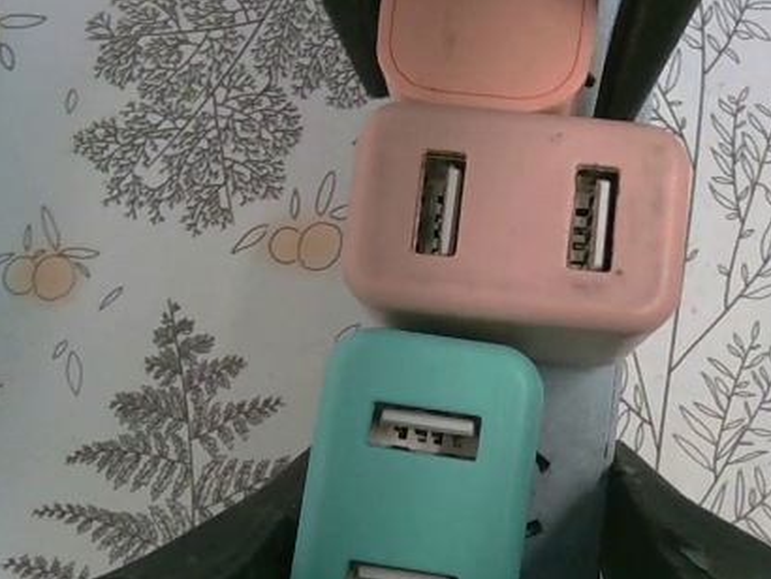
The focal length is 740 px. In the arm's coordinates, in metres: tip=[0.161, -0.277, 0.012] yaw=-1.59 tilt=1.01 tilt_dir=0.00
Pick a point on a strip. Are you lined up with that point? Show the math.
Strip: at (574, 452)
Where the gripper would land, going straight down: (474, 451)
Offset right in the picture ≈ 0.017 m
Offset up in the picture ≈ -0.001 m
Picture right, in the arm's axes = (cos(yaw), sin(yaw)) = (cos(-1.59), sin(-1.59)) = (-0.019, -1.000)
Picture up, in the arm's axes = (-sin(yaw), cos(yaw)) = (1.000, -0.019)
Move = offset right × picture right + offset up × picture up = 0.017 × (-0.019, -1.000) + (-0.001) × (1.000, -0.019) = (-0.001, -0.017) m
New position = tip + move = (0.161, -0.277) + (-0.001, -0.017) = (0.160, -0.294) m
Distance to move = √((-0.001)² + (-0.017)²) = 0.017 m
Lined up (within 0.02 m)? 0.017 < 0.02, so yes
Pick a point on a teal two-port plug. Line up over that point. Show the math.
Teal two-port plug: at (422, 508)
Where the gripper would land, going straight down: (474, 451)
Offset right in the picture ≈ -0.003 m
Offset up in the picture ≈ -0.007 m
Picture right, in the arm's axes = (cos(yaw), sin(yaw)) = (cos(-1.59), sin(-1.59)) = (-0.019, -1.000)
Picture up, in the arm's axes = (-sin(yaw), cos(yaw)) = (1.000, -0.019)
Move = offset right × picture right + offset up × picture up = -0.003 × (-0.019, -1.000) + (-0.007) × (1.000, -0.019) = (-0.007, 0.003) m
New position = tip + move = (0.161, -0.277) + (-0.007, 0.003) = (0.154, -0.274) m
Distance to move = √((-0.007)² + 0.003²) = 0.008 m
Lined up before moving (within 0.02 m)? 0.008 < 0.02, so yes
